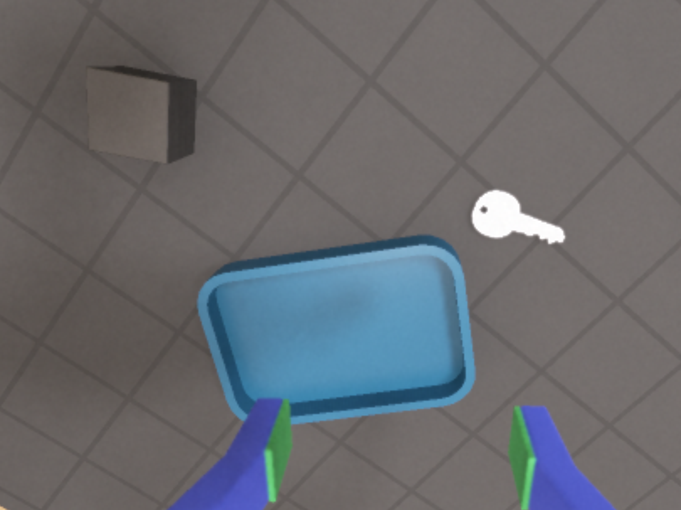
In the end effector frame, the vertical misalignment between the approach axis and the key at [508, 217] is 3 centimetres up.
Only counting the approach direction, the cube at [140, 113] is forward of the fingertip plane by 9 centimetres.
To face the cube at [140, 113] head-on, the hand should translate 10 centimetres left and 8 centimetres up.
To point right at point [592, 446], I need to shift 11 centimetres right and 10 centimetres down.
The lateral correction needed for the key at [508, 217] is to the right.
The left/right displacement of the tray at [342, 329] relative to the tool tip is 3 centimetres left.
